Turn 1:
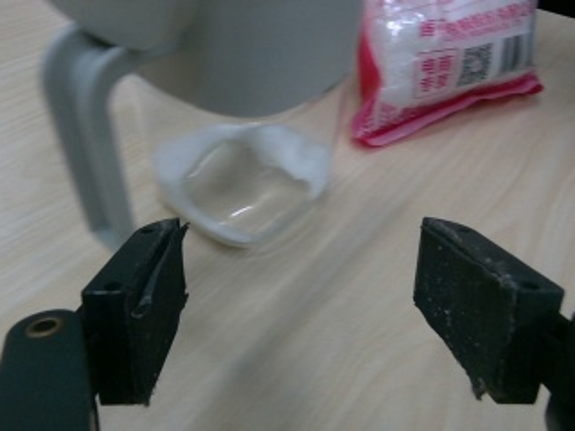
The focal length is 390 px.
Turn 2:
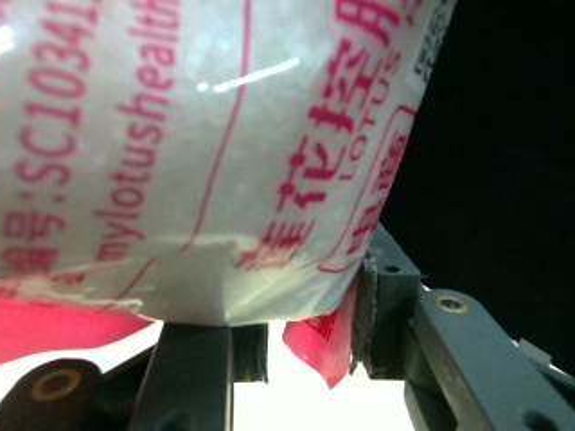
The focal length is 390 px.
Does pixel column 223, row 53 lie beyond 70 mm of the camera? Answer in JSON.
{"value": false}
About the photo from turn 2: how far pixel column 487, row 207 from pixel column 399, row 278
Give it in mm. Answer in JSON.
{"value_mm": 216}
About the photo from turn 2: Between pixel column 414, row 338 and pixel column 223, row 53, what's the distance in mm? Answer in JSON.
{"value_mm": 61}
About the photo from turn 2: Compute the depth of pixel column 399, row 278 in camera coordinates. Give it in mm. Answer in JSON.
{"value_mm": 75}
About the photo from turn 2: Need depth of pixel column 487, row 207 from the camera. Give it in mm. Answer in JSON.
{"value_mm": 260}
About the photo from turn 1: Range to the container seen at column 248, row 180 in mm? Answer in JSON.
{"value_mm": 194}
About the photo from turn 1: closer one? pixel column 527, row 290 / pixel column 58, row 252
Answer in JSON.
{"value": "pixel column 527, row 290"}
